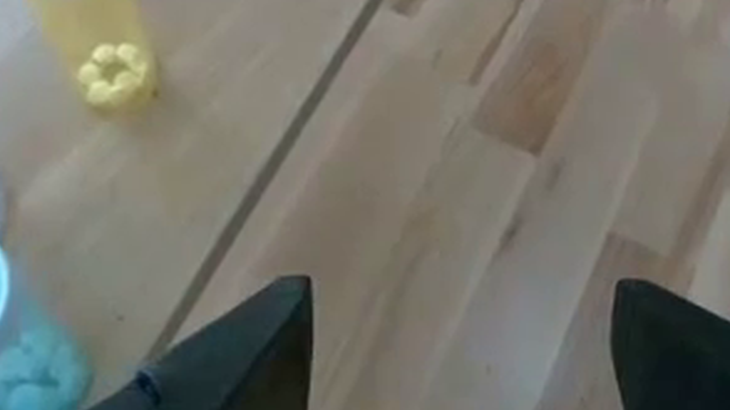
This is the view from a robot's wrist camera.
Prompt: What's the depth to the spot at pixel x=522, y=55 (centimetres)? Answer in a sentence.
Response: The estimated depth of the spot at pixel x=522, y=55 from the camera is 41 centimetres.

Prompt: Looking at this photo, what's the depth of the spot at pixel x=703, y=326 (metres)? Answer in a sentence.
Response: Seen from the camera, the spot at pixel x=703, y=326 lies at a depth of 0.09 metres.

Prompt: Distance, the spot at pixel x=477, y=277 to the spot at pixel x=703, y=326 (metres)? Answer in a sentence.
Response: The spot at pixel x=703, y=326 lies at a distance from the spot at pixel x=477, y=277 of about 0.27 metres.

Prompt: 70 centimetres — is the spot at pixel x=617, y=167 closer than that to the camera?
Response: yep

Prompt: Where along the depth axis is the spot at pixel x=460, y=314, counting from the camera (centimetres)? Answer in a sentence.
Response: Measured from the camera, the spot at pixel x=460, y=314 is 35 centimetres away.

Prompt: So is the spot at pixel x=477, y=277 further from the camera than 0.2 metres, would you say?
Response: yep

